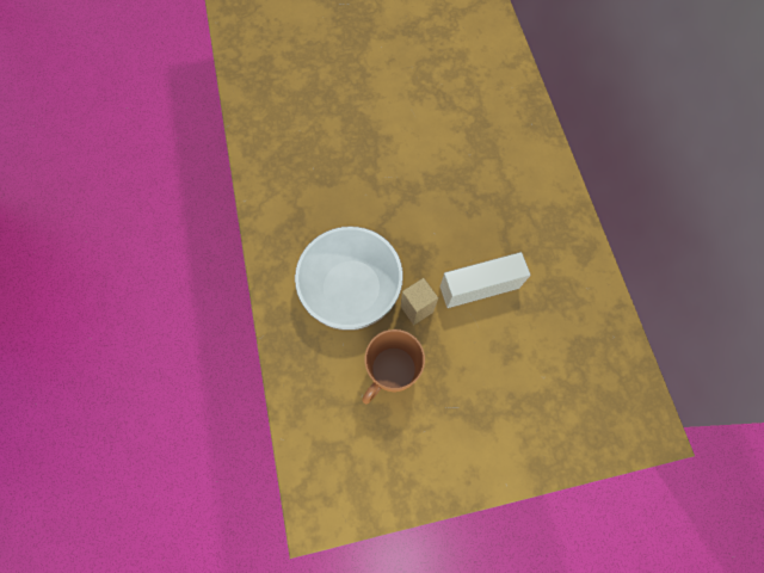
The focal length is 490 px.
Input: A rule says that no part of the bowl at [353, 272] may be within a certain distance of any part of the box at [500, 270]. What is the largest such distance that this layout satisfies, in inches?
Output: 2.4
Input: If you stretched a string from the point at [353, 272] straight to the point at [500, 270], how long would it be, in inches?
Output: 8.8
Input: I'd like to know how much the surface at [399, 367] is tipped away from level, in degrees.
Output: 0
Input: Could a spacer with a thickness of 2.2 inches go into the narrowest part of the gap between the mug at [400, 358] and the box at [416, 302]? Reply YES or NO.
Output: NO.
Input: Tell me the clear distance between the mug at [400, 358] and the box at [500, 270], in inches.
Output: 3.4
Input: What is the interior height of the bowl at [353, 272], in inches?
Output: 2.1
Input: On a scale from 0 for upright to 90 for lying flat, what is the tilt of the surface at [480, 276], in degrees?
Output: 90
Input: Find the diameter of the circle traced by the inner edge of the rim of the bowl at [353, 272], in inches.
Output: 5.7
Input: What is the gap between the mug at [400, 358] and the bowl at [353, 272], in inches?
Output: 1.1
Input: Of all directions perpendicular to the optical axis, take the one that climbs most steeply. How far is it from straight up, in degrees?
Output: 72
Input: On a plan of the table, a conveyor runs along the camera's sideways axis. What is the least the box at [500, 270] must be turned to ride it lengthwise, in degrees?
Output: 16
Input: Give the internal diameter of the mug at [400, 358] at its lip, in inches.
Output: 2.9
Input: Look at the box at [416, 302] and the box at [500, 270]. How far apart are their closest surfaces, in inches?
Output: 0.9
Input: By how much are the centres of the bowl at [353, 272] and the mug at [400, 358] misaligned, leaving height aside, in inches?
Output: 5.6
